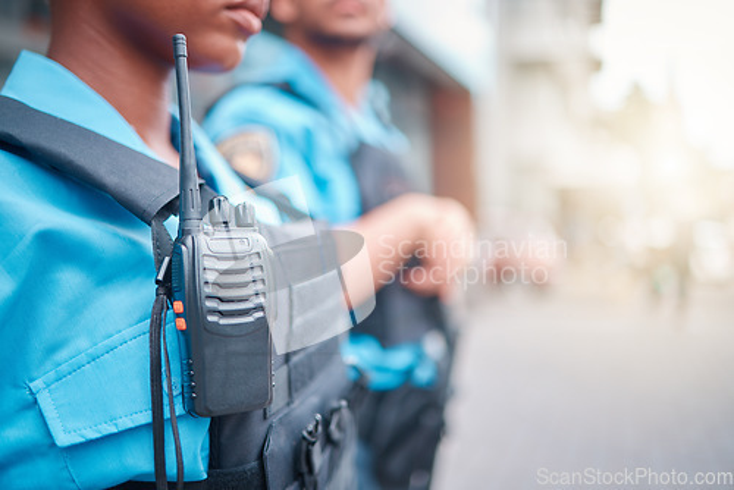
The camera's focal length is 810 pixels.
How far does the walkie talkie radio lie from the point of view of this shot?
about 53.4 cm
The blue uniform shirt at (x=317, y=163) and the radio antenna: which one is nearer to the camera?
the radio antenna
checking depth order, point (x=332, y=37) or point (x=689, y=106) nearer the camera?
point (x=689, y=106)
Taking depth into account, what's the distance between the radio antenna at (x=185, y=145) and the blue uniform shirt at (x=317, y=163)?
about 37.0 cm
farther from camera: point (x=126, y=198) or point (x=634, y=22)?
point (x=634, y=22)
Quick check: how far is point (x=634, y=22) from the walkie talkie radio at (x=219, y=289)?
about 45.5 cm
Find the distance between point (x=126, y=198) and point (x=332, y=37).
about 45.1 cm
